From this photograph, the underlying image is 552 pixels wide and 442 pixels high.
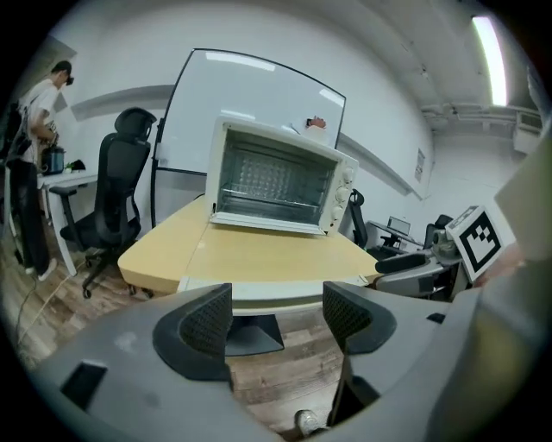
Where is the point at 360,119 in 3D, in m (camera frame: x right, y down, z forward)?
(0.820, -1.002, 0.966)

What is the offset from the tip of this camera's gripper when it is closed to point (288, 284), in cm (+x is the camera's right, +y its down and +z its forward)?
(0.8, 4.3, 7.5)

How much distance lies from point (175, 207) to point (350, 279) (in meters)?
1.202

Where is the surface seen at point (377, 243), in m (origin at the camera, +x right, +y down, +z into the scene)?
(1.661, 0.392, 1.858)

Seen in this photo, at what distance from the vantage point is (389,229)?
1490 millimetres

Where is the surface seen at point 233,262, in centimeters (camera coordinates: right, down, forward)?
(-7.5, 7.1, 20.5)

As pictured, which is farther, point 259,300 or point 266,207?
point 266,207

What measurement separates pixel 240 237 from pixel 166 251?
0.503 ft

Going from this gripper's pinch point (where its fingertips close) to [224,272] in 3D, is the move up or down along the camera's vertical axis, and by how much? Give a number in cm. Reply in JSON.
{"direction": "down", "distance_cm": 2.5}

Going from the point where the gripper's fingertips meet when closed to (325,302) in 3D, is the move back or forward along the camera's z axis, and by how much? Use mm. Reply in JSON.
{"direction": "back", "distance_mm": 27}

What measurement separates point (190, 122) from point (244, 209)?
71.9 cm

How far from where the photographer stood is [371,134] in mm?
1047

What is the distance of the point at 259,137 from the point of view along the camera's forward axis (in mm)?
290

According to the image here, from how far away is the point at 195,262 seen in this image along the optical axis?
0.586ft

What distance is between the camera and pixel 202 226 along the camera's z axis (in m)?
0.296

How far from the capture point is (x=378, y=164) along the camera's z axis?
4.294 ft

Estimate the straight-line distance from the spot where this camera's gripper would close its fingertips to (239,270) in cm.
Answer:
11.0

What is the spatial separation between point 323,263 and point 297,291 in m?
0.116

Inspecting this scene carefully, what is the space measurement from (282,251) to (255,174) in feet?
1.184

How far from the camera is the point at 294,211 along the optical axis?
0.401m

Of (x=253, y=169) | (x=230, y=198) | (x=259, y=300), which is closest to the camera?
(x=259, y=300)

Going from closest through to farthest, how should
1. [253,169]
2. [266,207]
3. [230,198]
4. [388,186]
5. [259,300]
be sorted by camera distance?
1. [259,300]
2. [230,198]
3. [266,207]
4. [253,169]
5. [388,186]

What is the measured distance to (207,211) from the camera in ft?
0.990

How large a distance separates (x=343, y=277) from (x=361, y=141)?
4.623ft

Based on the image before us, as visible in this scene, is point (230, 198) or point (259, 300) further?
point (230, 198)

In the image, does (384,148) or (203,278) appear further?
(384,148)

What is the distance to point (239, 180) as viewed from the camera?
512 mm
